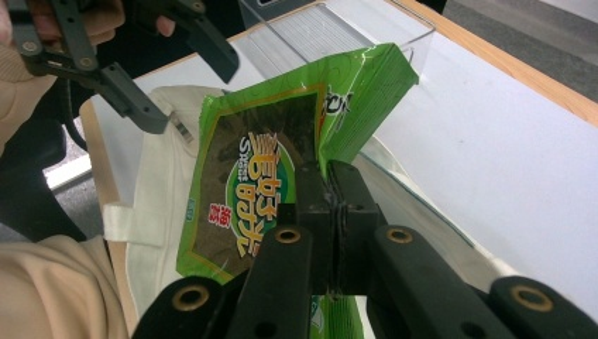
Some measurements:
Report the depth value at the spot at (449, 229).
1. 7 in
2. 4 in
1

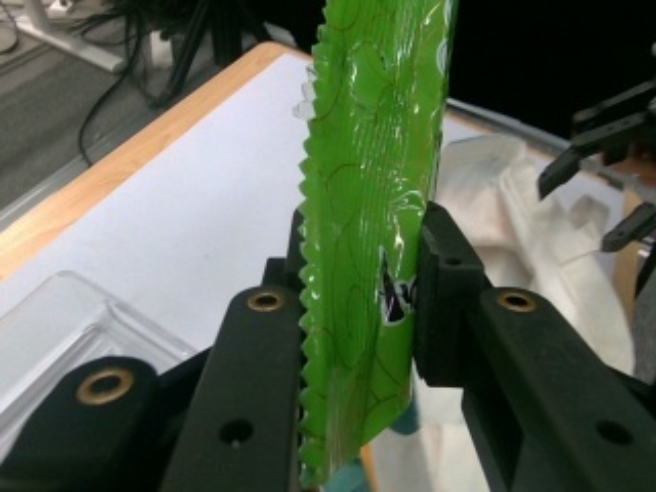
Report the depth value at the spot at (148, 37).
1. 67 in
2. 102 in
1

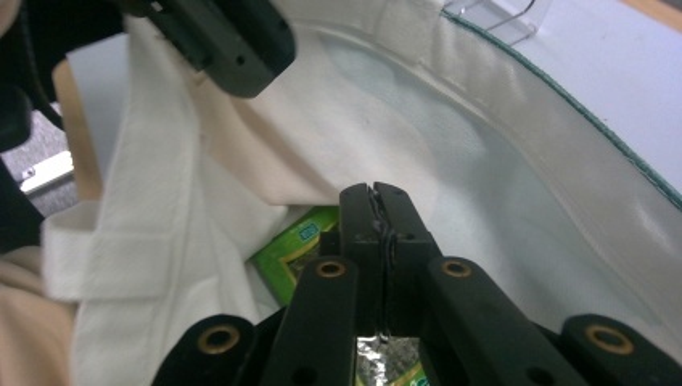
Report the depth value at the packet near (293, 248).
1. 9 in
2. 15 in
3. 27 in
1

